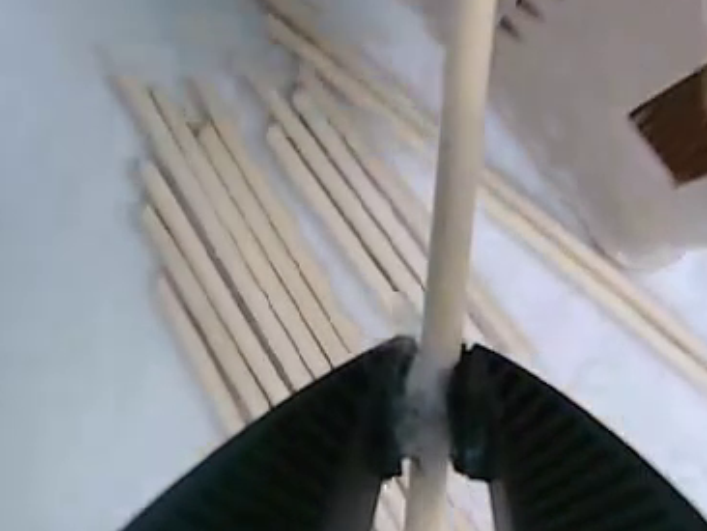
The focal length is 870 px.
Q: How far from the camera would you say the spot at pixel column 375, row 72 is? Reply in plain English.
A: Depth: 27.2 centimetres.
Q: How far from the camera would you say the spot at pixel column 64, row 62 is? Reply in plain English.
A: Depth: 26.2 centimetres.
Q: How far from the camera would you say the spot at pixel column 136, row 27 is? Reply in plain English.
A: Depth: 26.5 centimetres.
Q: How far from the camera would you say the spot at pixel column 298, row 188 is? Reply in plain English.
A: Depth: 26.8 centimetres.
Q: How far from the camera would you say the spot at pixel column 184, row 134 is? Reply in plain English.
A: Depth: 26.6 centimetres.
Q: How far from the camera would you say the spot at pixel column 603, row 327 is? Reply in plain English.
A: Depth: 27.3 centimetres.
